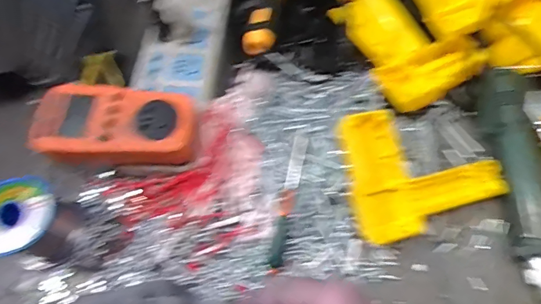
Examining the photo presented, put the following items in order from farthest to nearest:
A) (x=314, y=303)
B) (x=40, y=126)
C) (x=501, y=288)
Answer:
(x=40, y=126) → (x=501, y=288) → (x=314, y=303)

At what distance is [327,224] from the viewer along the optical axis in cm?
39.8

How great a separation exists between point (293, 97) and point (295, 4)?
0.119m

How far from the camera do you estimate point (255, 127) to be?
1.429 ft

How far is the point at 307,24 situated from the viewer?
0.494 m

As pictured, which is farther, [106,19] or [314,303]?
[106,19]

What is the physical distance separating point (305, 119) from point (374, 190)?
4.06 inches

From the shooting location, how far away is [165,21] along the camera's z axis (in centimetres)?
47.7

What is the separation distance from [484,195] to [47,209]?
39.2 centimetres

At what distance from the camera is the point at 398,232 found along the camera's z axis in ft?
1.193

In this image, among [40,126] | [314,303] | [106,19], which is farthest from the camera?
[106,19]

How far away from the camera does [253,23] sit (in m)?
0.355

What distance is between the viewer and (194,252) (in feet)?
1.352

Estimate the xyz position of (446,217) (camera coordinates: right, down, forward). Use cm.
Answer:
(16.8, 6.3, 38.0)

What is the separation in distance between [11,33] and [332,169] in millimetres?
394

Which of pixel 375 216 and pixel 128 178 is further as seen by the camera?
pixel 128 178

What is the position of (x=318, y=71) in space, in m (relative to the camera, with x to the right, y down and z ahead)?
(0.056, -0.091, 0.472)

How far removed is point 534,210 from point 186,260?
0.323 metres

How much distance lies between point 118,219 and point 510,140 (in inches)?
15.46

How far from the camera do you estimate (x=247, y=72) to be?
0.490 m

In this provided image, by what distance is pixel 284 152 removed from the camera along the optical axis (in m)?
0.413

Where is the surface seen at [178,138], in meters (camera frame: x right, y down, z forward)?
(-0.079, -0.012, 0.392)

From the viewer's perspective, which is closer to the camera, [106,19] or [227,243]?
[227,243]
